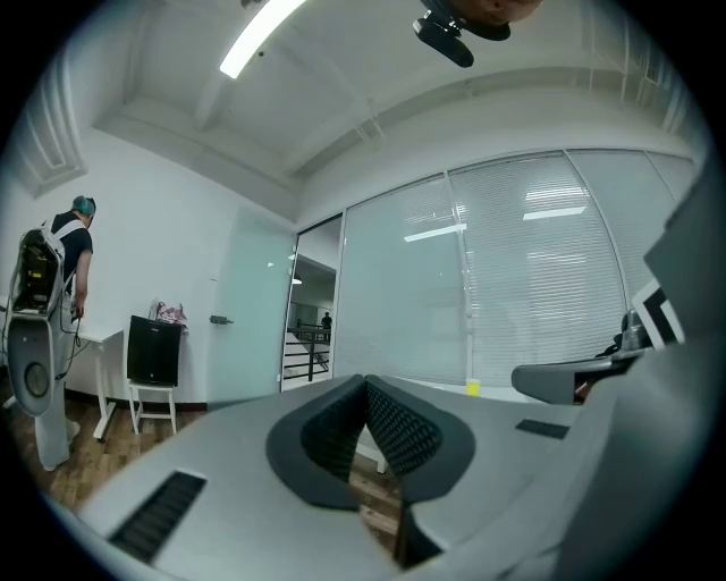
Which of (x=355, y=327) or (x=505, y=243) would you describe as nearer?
(x=505, y=243)

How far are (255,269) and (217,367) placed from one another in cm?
116.1

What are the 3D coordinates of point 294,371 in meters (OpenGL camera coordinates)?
(-1.100, -1.424, -2.548)

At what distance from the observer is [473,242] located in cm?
102.1

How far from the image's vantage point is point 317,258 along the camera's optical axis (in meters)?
2.841

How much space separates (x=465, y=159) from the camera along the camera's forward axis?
3.732 feet

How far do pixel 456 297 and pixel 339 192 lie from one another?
1.829 m

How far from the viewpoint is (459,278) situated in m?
1.026

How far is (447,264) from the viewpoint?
1.094 meters

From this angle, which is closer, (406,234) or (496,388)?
(496,388)

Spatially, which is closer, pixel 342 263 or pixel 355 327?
pixel 355 327

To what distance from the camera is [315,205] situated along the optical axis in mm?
2234

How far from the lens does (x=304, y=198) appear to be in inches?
98.79

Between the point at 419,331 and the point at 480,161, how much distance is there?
144.9 centimetres

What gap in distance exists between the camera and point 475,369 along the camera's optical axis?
0.839m

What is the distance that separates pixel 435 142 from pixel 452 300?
1.588 m

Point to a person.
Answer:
[69,245]

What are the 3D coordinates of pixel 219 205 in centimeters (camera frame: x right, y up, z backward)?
(-159.9, 90.3, -150.2)
